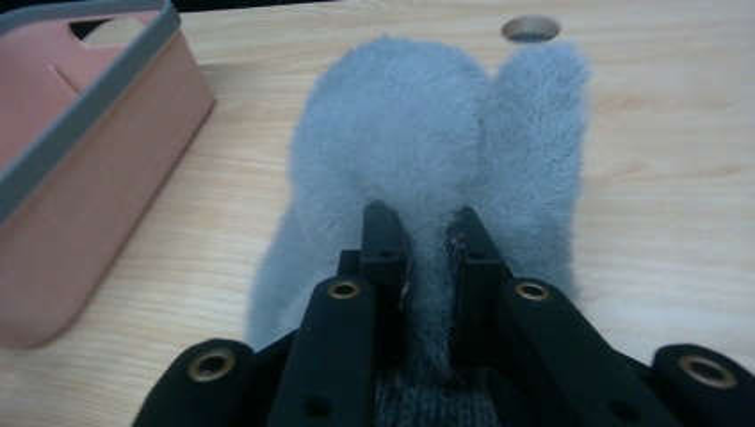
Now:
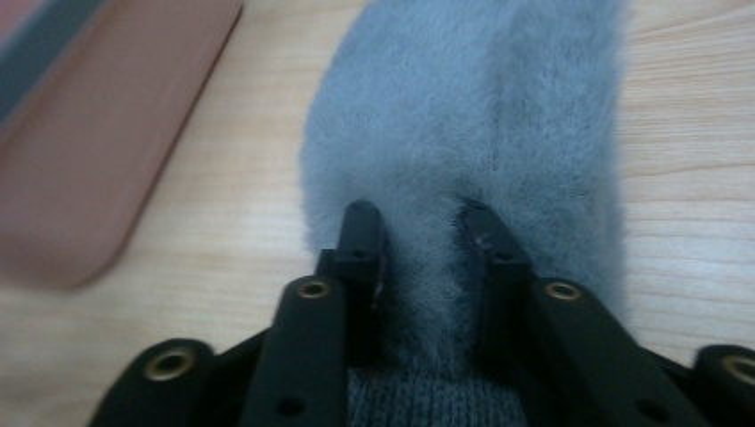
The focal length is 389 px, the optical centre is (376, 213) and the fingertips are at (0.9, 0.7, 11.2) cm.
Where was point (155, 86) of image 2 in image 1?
[125, 181]
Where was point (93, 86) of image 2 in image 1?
[74, 185]
